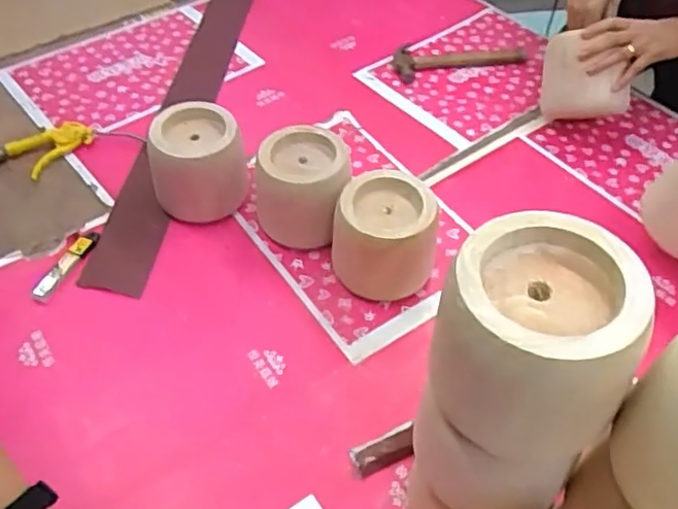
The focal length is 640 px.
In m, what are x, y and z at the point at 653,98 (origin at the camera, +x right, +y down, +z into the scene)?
(0.605, -0.300, 1.224)

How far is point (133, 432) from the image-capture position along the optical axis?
0.75 meters

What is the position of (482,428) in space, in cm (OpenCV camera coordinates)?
(10.0, 12.1, 44.4)

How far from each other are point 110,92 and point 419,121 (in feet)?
1.79

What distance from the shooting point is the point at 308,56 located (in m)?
1.21

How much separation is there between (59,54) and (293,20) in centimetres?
44.6

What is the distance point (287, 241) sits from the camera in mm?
910

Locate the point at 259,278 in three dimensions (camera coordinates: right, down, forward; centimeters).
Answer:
(-11.1, 3.4, 88.8)

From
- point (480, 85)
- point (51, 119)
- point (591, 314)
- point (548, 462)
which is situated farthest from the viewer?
point (480, 85)

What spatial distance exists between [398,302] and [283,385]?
189mm

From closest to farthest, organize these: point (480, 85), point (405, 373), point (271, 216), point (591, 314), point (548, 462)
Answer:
1. point (591, 314)
2. point (548, 462)
3. point (405, 373)
4. point (271, 216)
5. point (480, 85)

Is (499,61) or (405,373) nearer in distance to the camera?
(405,373)

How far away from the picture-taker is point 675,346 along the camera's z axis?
395 millimetres

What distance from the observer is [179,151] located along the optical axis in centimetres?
87.5

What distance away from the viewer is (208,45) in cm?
125.1

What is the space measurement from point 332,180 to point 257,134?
0.35m

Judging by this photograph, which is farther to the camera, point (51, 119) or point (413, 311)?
point (51, 119)

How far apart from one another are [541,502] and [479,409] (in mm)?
116

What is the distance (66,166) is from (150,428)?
1.559 feet

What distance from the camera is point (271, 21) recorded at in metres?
1.26

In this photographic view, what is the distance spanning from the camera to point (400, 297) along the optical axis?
84.5 cm

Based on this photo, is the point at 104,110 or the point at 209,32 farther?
the point at 209,32

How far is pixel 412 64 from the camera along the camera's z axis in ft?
3.91
